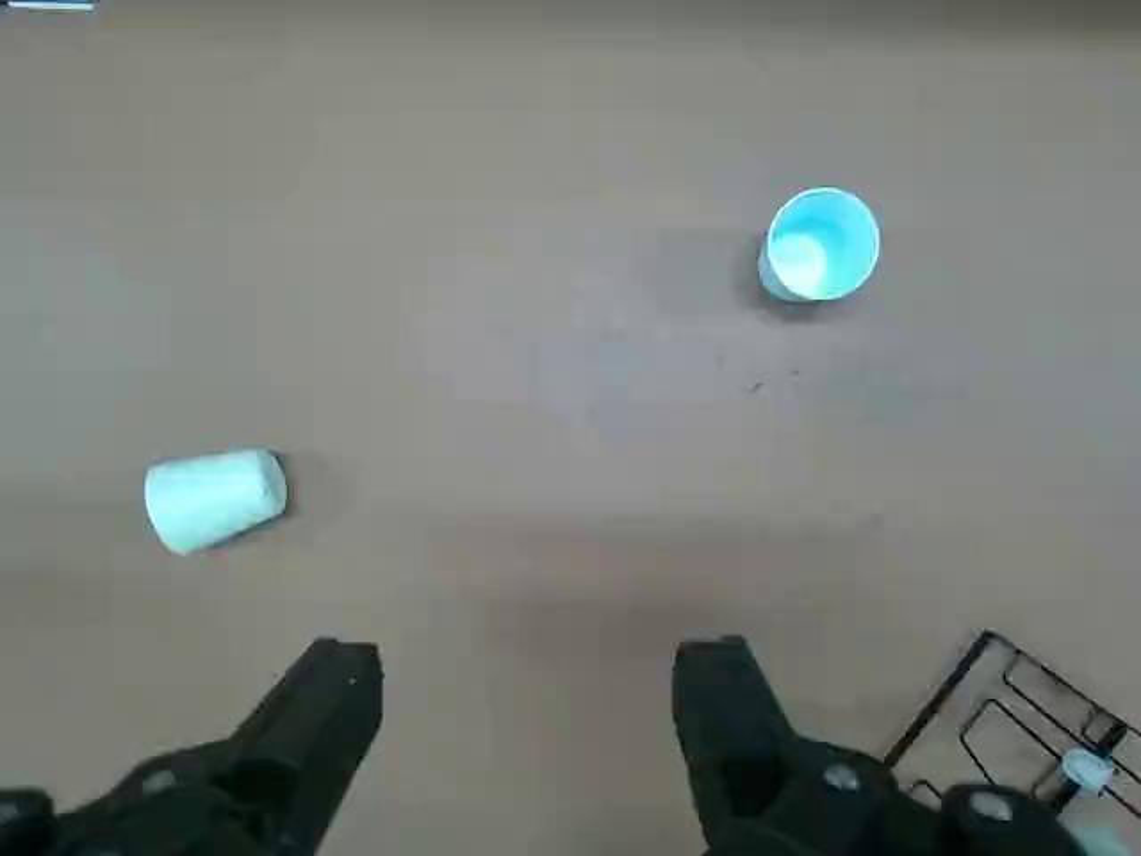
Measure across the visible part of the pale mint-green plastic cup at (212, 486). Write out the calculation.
Real size ≈ 6.5 cm
Endpoints: (203, 458), (229, 535)
Apparent size = sqrt((229 - 203)^2 + (535 - 458)^2) = 81 px
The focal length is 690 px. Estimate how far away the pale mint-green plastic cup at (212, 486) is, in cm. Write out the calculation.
Distance from the camera = focal length * real size / apparent size = 690 * 6.5 / 81 = 55.4 cm
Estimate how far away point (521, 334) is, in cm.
57.1
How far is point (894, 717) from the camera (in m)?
0.569
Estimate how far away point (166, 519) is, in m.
0.525
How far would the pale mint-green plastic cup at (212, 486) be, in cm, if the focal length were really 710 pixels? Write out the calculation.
Distance from the camera = focal length * real size / apparent size = 710 * 6.5 / 81 = 57.0 cm
